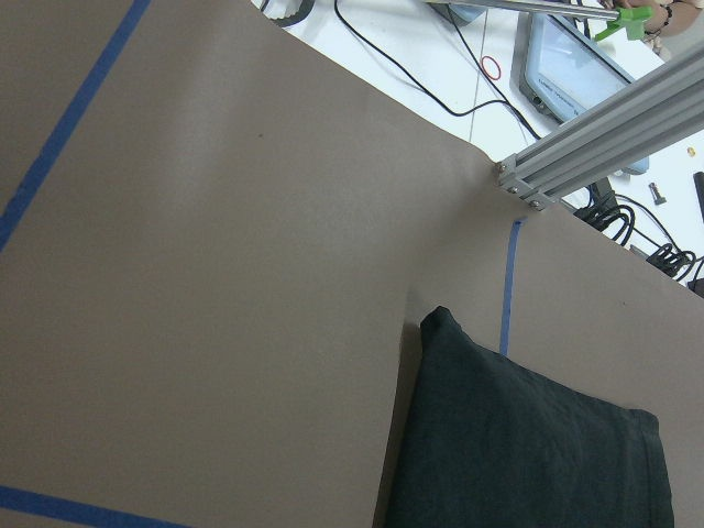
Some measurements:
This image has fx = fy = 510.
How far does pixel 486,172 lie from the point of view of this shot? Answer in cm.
Around 54.3 cm

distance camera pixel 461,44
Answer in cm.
Around 77.6 cm

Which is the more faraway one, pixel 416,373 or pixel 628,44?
Pixel 628,44

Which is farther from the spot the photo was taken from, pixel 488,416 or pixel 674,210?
Pixel 674,210

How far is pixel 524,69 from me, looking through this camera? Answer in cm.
Around 81.5 cm

